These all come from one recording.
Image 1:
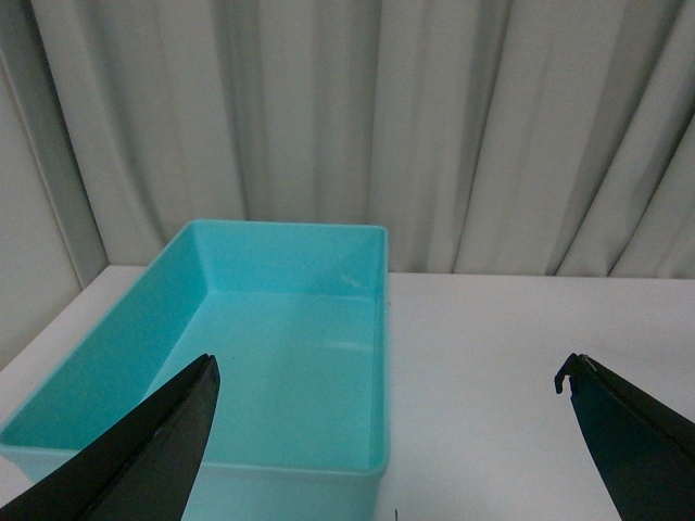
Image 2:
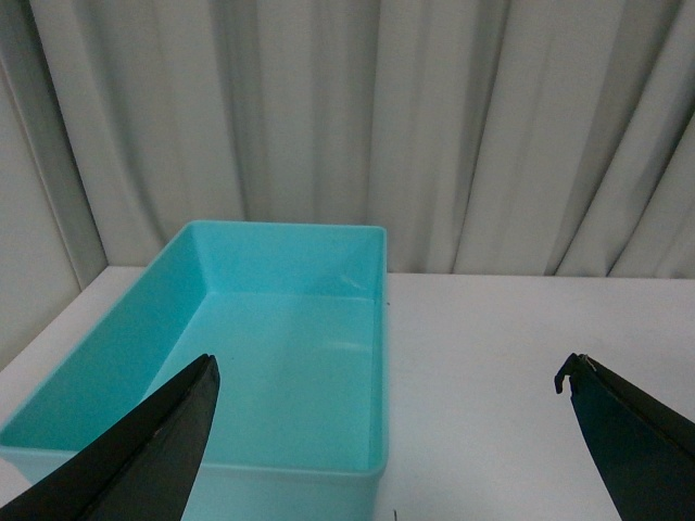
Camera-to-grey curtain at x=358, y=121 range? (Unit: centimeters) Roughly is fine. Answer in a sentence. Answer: Its depth is about 50 cm.
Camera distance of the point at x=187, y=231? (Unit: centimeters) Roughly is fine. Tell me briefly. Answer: Approximately 51 cm.
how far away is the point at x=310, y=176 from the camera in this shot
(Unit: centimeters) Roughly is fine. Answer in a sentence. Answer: The point at x=310, y=176 sits about 54 cm away.
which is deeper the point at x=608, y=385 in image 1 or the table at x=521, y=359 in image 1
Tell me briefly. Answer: the table at x=521, y=359 in image 1
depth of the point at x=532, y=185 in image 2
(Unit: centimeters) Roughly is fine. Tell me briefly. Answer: Depth: 53 cm.
